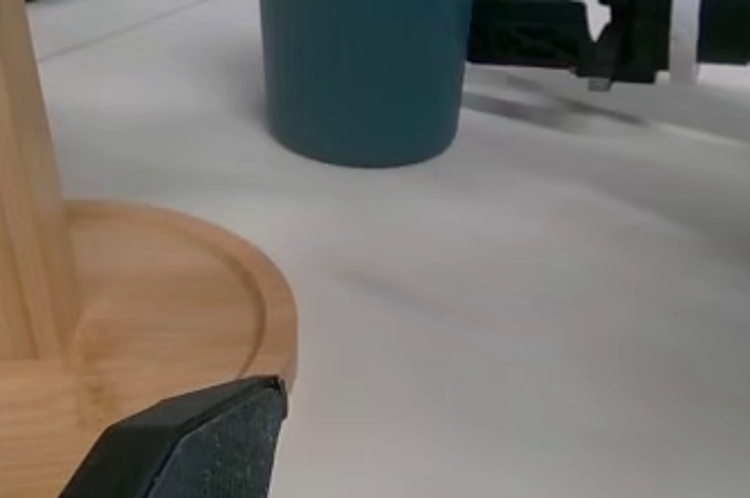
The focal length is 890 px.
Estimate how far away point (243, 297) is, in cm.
23.7
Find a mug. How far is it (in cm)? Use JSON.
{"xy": [360, 10], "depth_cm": 29.5}
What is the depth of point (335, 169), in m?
0.327
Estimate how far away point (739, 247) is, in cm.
32.1
